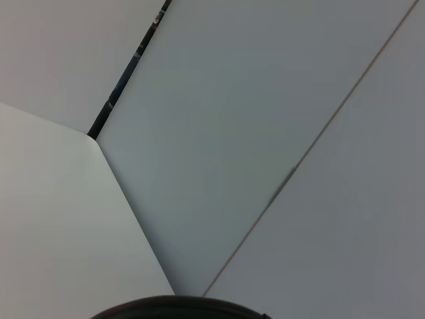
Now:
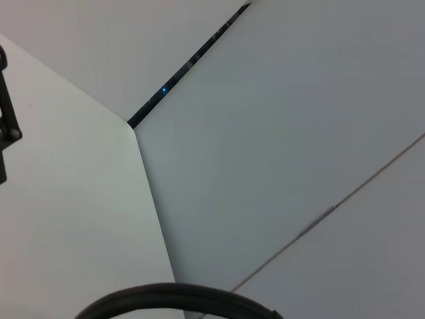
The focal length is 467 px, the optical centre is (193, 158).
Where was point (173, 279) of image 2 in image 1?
[163, 276]
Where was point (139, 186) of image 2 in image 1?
[112, 194]
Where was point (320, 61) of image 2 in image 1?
[252, 30]
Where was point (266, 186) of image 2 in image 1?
[230, 163]
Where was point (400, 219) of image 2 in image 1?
[356, 162]
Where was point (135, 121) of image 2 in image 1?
[95, 130]
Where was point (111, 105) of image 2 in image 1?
[67, 122]
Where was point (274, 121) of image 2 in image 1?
[224, 99]
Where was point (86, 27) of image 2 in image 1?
[20, 51]
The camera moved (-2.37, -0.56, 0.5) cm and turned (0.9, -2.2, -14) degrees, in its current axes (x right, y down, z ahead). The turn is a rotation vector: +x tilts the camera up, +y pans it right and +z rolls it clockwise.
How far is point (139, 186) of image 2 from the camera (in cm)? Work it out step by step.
In image 1: (112, 194)
Lens distortion: small
Without the rotation = (112, 194) rotated by (-0.9, 2.2, 14) degrees = (123, 183)
Disparity in x = 123 - 139 = -16 px
Pixels from centre = 123 - 193 = -70 px
Depth = (focal length * move right - pixels from centre * move ahead) / disparity = (467 * (-2.37) - (-70) * 0.5) / (-16) = (-1106.79 - (-35)) / (-16) = -1071.79 / (-16) = 67.0 cm
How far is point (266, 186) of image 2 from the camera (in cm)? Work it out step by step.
In image 1: (230, 163)
Lens distortion: small
Without the rotation = (230, 163) rotated by (-0.9, 2.2, 14) degrees = (245, 181)
Disparity in x = 245 - 266 = -21 px
Pixels from centre = 245 - 193 = 52 px
Depth = (focal length * move right - pixels from centre * move ahead) / disparity = (467 * (-2.37) - 52 * 0.5) / (-21) = (-1106.79 - 26) / (-21) = -1132.79 / (-21) = 53.9 cm
